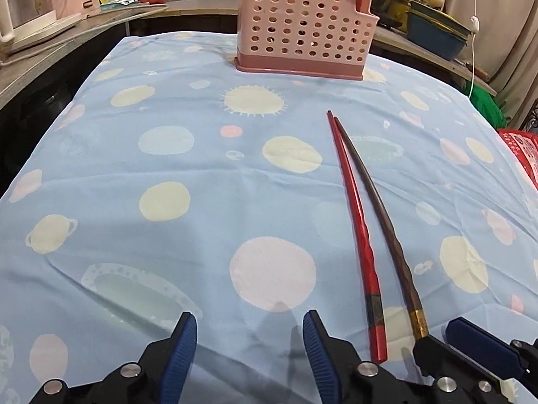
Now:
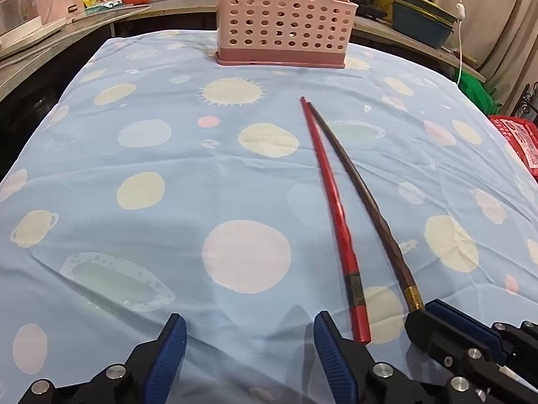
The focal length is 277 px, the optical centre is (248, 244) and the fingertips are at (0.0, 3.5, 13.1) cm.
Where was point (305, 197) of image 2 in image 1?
[329, 216]
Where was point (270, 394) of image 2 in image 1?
out of view
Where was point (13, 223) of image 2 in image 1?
[27, 227]
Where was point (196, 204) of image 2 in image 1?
[221, 218]
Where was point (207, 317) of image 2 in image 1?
[235, 334]
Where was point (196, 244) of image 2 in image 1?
[223, 261]
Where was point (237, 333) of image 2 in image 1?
[264, 351]
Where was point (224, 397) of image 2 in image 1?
out of view
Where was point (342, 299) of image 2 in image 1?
[363, 318]
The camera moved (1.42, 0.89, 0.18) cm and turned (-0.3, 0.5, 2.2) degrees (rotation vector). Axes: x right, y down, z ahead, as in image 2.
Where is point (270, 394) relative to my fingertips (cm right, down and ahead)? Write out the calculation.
Match in image 1: out of view, so can't triangulate
Estimated depth: about 11.3 cm
Right of the camera: about 1.0 cm
Down from the camera: about 6.9 cm
From the fingertips = (right, down, depth) - fingertips = (1.0, 6.9, 11.3) - (0.0, 3.5, 13.1) = (1.0, 3.4, -1.8) cm
Is that point where the fingertips would close? no
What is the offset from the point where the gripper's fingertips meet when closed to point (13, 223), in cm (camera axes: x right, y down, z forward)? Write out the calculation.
Match in image 1: (27, 227)
Lens distortion: too large to triangulate
Estimated depth: about 15.8 cm
Right of the camera: about -18.4 cm
Down from the camera: about -1.6 cm
From the fingertips = (right, down, depth) - fingertips = (-18.4, -1.6, 15.8) - (0.0, 3.5, 13.1) = (-18.4, -5.1, 2.7) cm
Is that point where the fingertips would close? no
